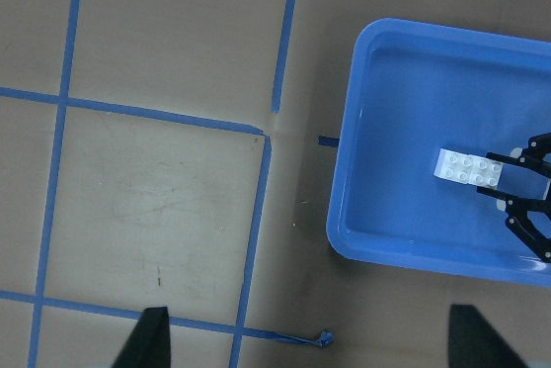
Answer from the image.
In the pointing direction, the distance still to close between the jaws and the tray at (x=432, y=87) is 36.9 centimetres.
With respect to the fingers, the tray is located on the right.
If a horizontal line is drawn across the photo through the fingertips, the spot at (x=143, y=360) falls below it.
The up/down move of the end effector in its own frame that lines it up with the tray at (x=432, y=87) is 8.6 centimetres up.
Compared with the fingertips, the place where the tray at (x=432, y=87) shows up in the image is higher.
